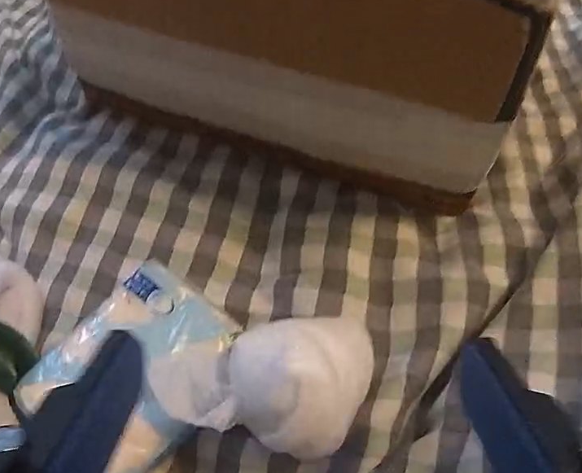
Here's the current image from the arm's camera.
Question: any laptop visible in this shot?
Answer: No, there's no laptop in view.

Question: distance from camera to the cardboard box at (287, 25)?
Answer: 15.8 cm

Question: Tell me the distance from the viewpoint to the surface at (414, 440).
Answer: 15.3 cm

Question: Assess if the surface at (355, 135) is at a larger distance from the camera than the surface at (458, 430). Write 1 for yes and 0 for no.
Answer: 1

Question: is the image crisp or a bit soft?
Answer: It's a bit soft, with fine detail blurred.

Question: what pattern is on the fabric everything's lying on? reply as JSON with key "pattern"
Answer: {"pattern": "checkered"}

Question: Given the surface at (542, 16) and the surface at (151, 282), return the one farther from the camera.
Answer: The surface at (151, 282)

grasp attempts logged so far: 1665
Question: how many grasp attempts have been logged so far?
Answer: 1665 grasp attempts have been logged so far.

